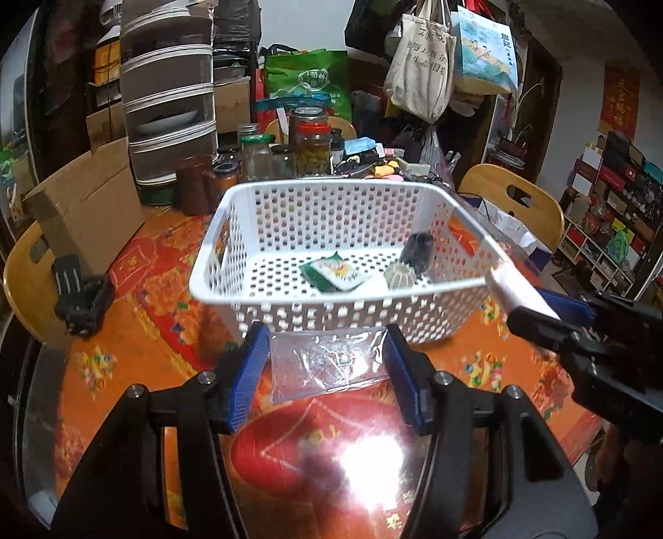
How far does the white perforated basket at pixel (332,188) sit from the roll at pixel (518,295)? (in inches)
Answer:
That's roughly 10.7 in.
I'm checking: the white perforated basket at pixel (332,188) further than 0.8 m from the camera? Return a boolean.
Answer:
false
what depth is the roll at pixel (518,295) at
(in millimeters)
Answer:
Its depth is about 122 mm.
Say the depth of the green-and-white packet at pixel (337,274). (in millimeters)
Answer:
It's roughly 323 mm from the lens.
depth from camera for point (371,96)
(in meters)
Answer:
Somewhere near 1.019 m.
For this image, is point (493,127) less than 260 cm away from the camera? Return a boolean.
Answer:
true
